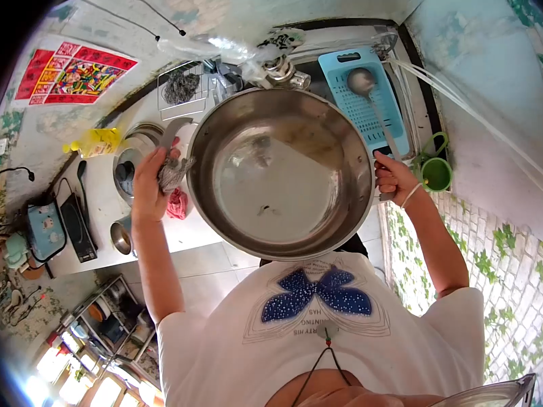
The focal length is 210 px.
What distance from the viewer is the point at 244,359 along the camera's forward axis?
0.614 ft

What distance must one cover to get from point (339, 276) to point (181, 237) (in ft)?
2.02

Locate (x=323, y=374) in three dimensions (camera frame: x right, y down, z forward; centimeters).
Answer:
(4.7, 17.0, 15.2)

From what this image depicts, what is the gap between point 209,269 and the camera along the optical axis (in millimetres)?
1663

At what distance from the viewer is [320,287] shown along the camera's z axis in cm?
26.2

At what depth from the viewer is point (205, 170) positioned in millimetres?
381

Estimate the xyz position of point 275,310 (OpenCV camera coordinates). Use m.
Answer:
(0.003, 0.137, 0.247)

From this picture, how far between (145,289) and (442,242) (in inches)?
20.44

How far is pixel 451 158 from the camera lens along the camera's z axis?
43.9cm

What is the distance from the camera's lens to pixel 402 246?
3.416 ft

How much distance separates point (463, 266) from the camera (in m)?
0.24

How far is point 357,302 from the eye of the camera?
0.732 feet

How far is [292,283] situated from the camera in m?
0.30

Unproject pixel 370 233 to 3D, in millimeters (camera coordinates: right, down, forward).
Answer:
(751, 225, 1456)

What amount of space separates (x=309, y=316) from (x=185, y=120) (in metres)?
0.36

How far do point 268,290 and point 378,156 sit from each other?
318 mm

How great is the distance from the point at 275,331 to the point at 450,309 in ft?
0.78
